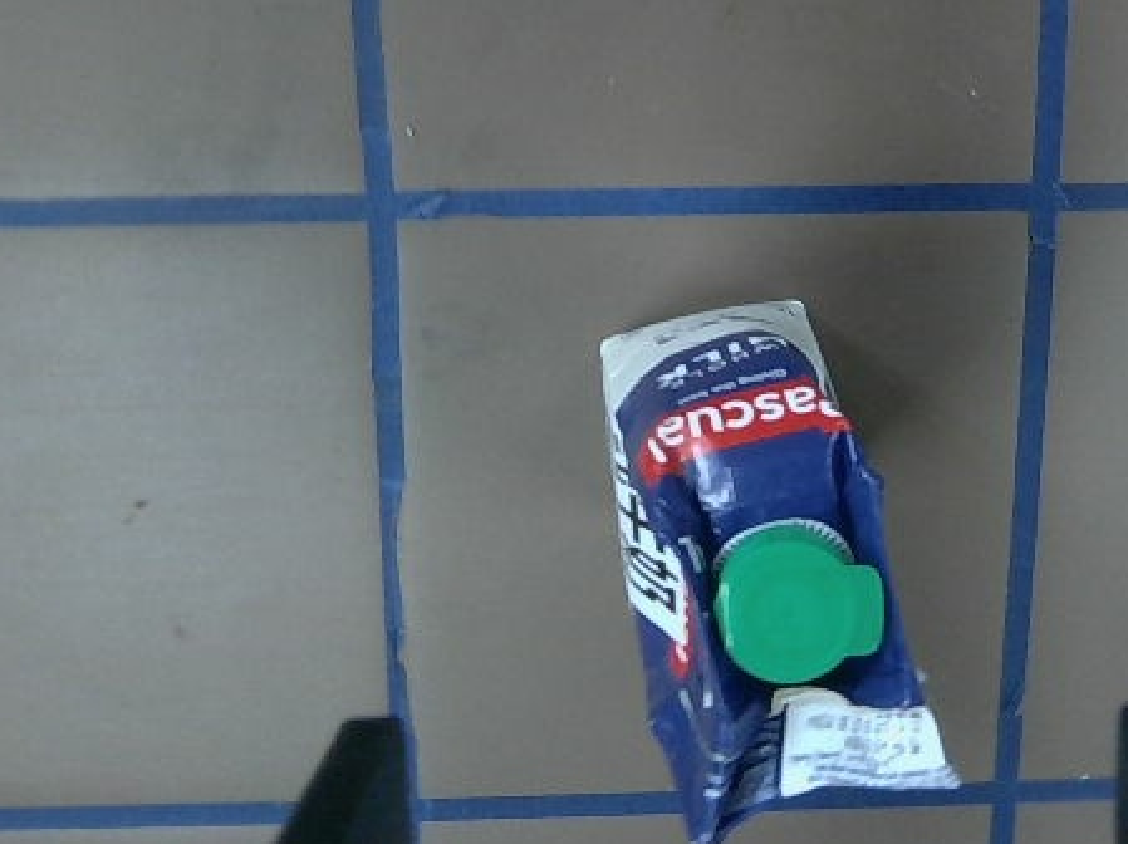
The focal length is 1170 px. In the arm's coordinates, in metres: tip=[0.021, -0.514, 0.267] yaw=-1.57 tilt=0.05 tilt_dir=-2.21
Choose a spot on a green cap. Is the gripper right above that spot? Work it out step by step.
Green cap: pixel (800, 606)
Spot straight below the gripper: (710, 538)
Gap right in the image ~ 0.018 m
Gap up in the image ~ -0.012 m
Image right, in the arm's axes = (cos(yaw), sin(yaw)) = (cos(-1.57), sin(-1.57)) = (0.001, -1.000)
Image up, in the arm's axes = (-sin(yaw), cos(yaw)) = (1.000, 0.001)
Move = gap right * image right + gap up * image up = 0.018 * (0.001, -1.000) + (-0.012) * (1.000, 0.001) = (-0.012, -0.018) m
New position = tip + move = (0.021, -0.514) + (-0.012, -0.018) = (0.009, -0.532) m
Distance to move = sqrt((-0.012)**2 + (-0.018)**2) = 0.022 m
Lined up (within 0.02 m)? 0.022 >= 0.02, so no
